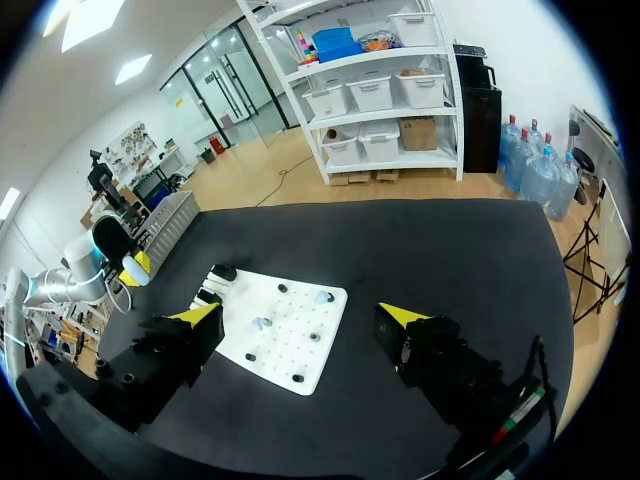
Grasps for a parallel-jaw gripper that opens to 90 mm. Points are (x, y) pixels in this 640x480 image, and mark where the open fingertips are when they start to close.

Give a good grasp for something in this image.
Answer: [[254, 344], [272, 305]]

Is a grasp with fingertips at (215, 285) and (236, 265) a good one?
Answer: Yes

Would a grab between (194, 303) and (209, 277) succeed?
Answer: No

